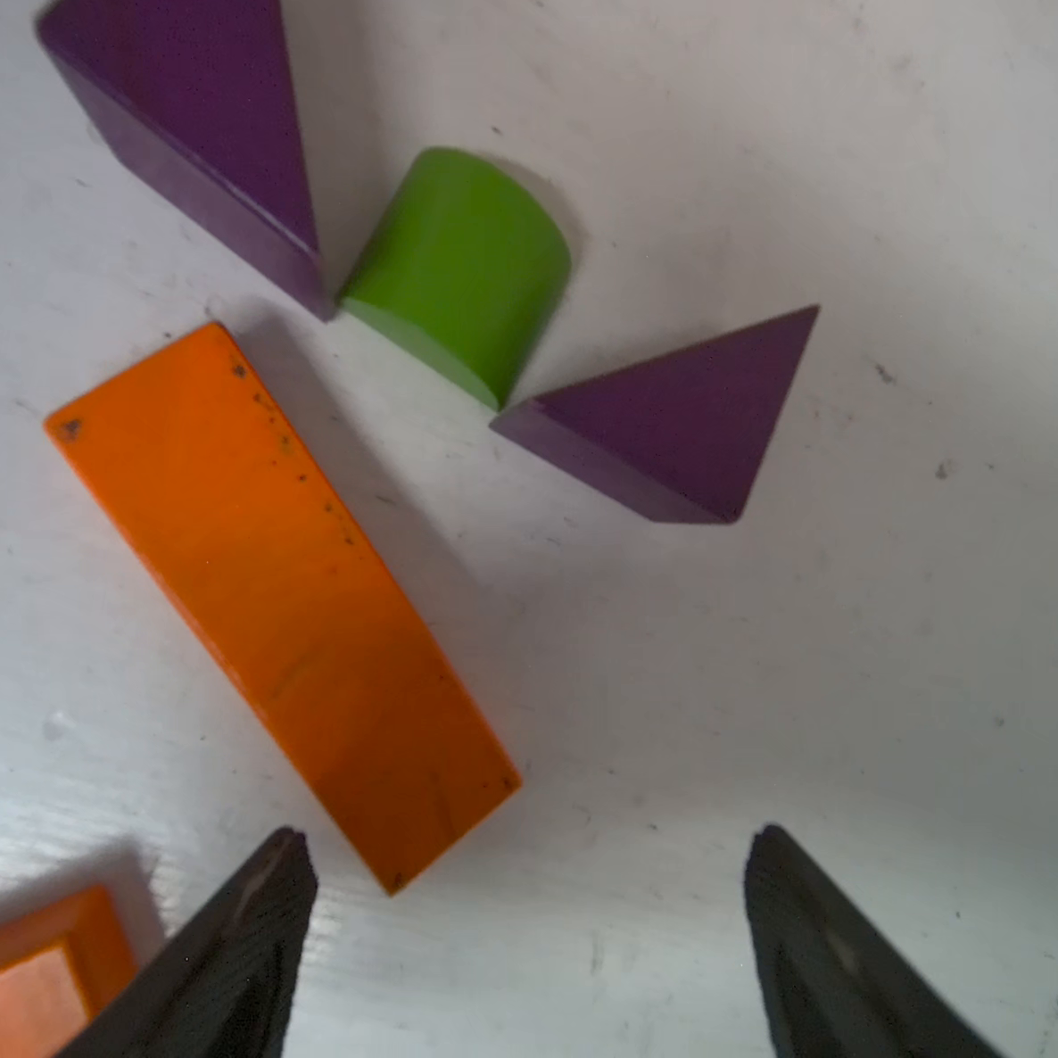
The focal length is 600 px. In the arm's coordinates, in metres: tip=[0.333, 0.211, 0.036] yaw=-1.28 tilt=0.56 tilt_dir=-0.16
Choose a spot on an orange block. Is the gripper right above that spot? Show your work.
Orange block: pixel (281, 590)
Going straight down, the gripper lands at: (498, 792)
Gap right in the image ≈ -0.039 m
Gap up in the image ≈ 0.040 m
Image right, in the arm's axes = (cos(yaw), sin(yaw)) = (cos(-1.28), sin(-1.28)) = (0.287, -0.958)
Image up, in the arm's axes = (-sin(yaw), cos(yaw)) = (0.958, 0.287)
Move = gap right · image right + gap up · image up = -0.039 · (0.287, -0.958) + 0.040 · (0.958, 0.287) = (0.027, 0.049) m
Target = tip + move = (0.333, 0.211) + (0.027, 0.049) = (0.360, 0.260) m
Distance to move = √(0.027² + 0.049²) = 0.056 m
Lined up (within 0.02 m)? 0.056 ≥ 0.02, so no
